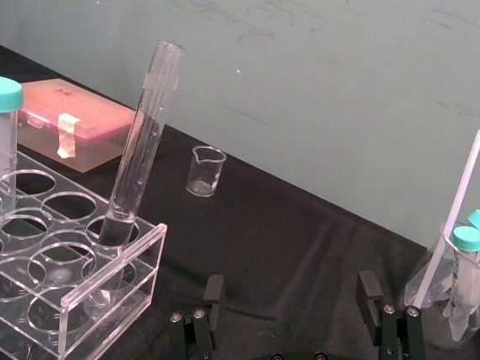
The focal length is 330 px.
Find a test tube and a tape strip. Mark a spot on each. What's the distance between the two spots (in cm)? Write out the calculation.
Test tube: at (160, 83), depth ≈ 18.5 cm
Tape strip: at (67, 121), depth ≈ 33.6 cm
Difference across the image ≈ 14.6 cm
Depth difference = 33.6 - 18.5 = 15.1 cm
Straight-line distance = √(difference across the image² + depth difference²) = √(14.6² + 15.1²) = 21.0 cm
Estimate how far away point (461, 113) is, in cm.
63.8
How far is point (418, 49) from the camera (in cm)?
62.6
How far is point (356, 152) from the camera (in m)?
0.729
